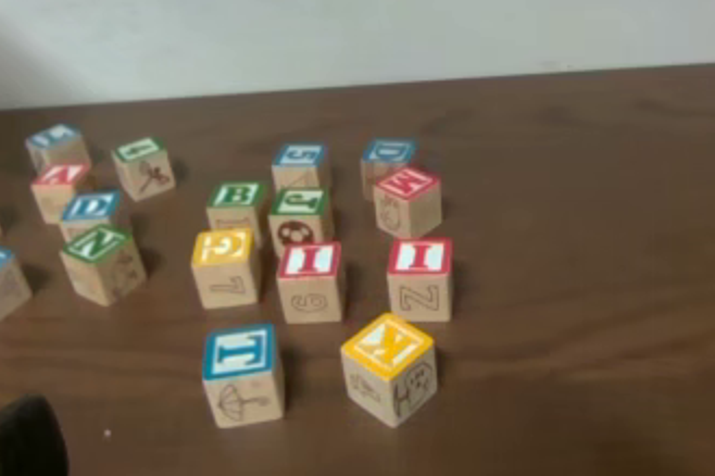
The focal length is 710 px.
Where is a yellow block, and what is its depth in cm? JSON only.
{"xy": [390, 344], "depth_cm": 30.4}
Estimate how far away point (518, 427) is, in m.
0.301
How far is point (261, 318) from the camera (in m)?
0.373
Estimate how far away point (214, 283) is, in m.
0.373
